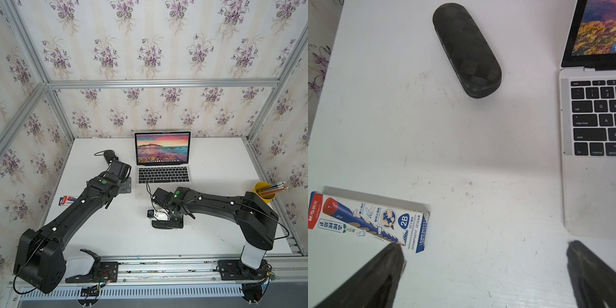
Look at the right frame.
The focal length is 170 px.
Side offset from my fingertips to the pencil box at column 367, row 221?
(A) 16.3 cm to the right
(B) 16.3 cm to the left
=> B
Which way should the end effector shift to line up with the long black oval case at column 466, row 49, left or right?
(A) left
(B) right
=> A
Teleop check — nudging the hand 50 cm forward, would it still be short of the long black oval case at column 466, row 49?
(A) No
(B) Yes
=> A
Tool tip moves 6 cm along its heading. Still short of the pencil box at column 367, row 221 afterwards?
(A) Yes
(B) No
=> A
